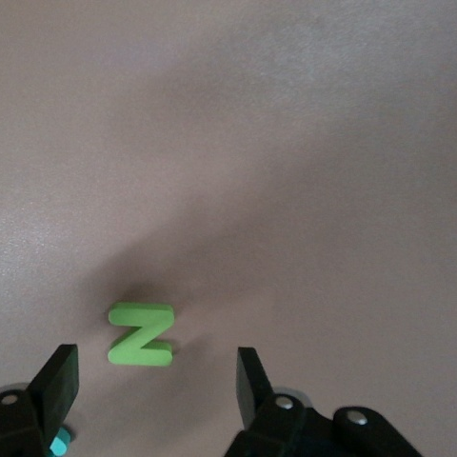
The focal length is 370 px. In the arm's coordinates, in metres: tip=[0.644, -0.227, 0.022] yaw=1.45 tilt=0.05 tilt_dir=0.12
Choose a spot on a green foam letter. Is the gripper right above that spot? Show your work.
Green foam letter: at (135, 347)
Where the gripper would land: (158, 352)
Error right in the picture ≈ -0.011 m
Error up in the picture ≈ 0.003 m
Picture right, in the arm's axes = (cos(yaw), sin(yaw)) = (cos(1.45), sin(1.45)) = (0.121, 0.993)
Picture up, in the arm's axes = (-sin(yaw), cos(yaw)) = (-0.993, 0.121)
Move = error right × picture right + error up × picture up = -0.011 × (0.121, 0.993) + 0.003 × (-0.993, 0.121) = (-0.004, -0.011) m
New position = tip + move = (0.644, -0.227) + (-0.004, -0.011) = (0.640, -0.238) m
Distance to move = √((-0.004)² + (-0.011)²) = 0.012 m
Lined up (within 0.02 m)? 0.012 < 0.02, so yes
